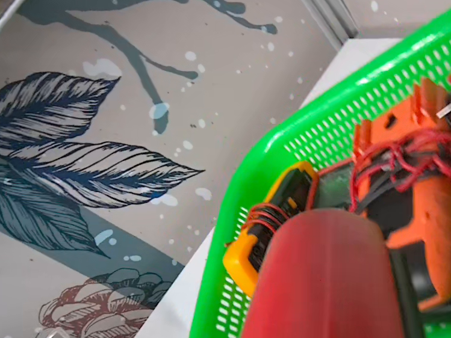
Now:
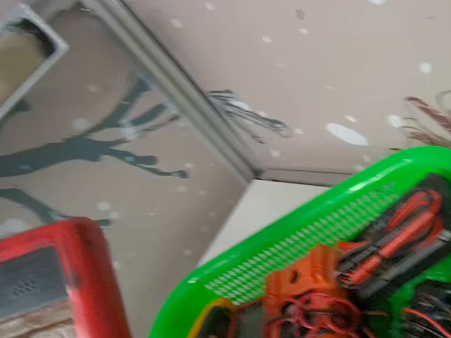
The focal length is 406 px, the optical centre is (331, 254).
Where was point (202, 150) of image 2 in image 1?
[294, 2]
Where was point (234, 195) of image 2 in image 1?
[324, 60]
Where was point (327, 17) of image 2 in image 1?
out of view
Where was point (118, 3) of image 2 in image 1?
out of view
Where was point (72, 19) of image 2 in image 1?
out of view
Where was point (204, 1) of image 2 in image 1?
out of view
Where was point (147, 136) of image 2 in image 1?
out of view
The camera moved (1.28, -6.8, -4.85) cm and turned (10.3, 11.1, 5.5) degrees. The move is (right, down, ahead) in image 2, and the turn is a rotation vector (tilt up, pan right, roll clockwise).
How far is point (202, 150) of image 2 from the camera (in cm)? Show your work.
Same point in image 1: (294, 2)
Lens distortion: small, but non-square pixels can throw off triangulation
Depth ≈ 71.7 cm
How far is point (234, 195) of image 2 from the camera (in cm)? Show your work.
Same point in image 1: (324, 60)
Lens distortion: small, but non-square pixels can throw off triangulation
Depth ≈ 77.7 cm
